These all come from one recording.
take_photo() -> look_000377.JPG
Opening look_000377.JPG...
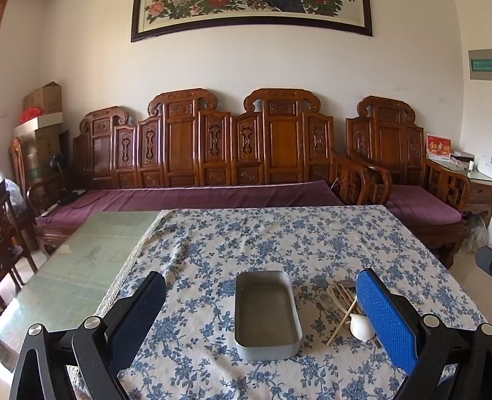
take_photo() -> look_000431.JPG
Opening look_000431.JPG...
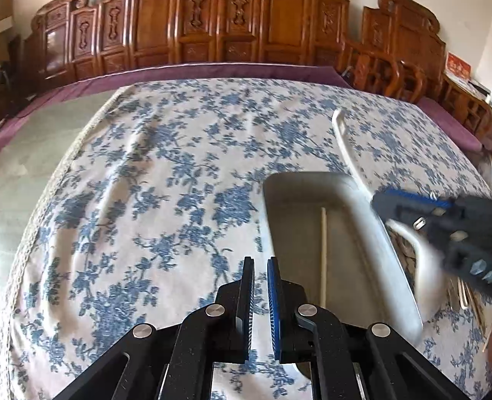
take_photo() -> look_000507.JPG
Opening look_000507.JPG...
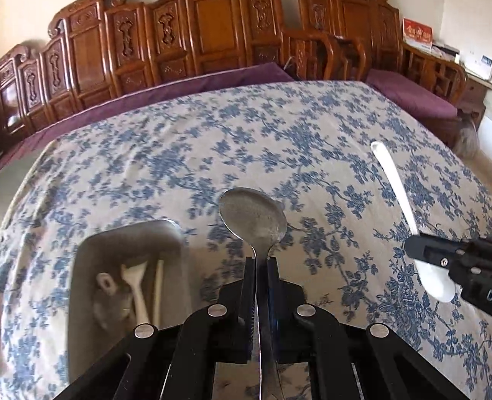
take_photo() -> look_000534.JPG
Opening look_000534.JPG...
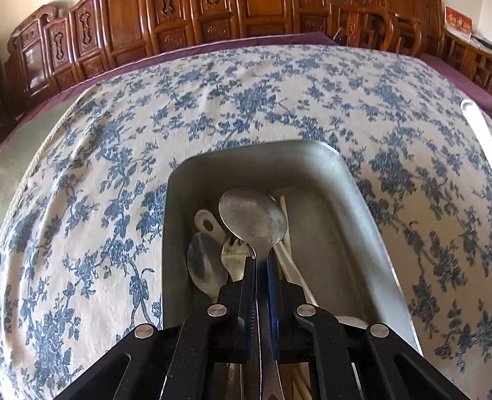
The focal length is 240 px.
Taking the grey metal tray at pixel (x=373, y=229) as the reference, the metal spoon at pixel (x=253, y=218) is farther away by 27mm.
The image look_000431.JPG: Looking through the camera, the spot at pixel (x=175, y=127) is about 412mm away.
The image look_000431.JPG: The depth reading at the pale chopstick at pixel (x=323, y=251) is 249mm.
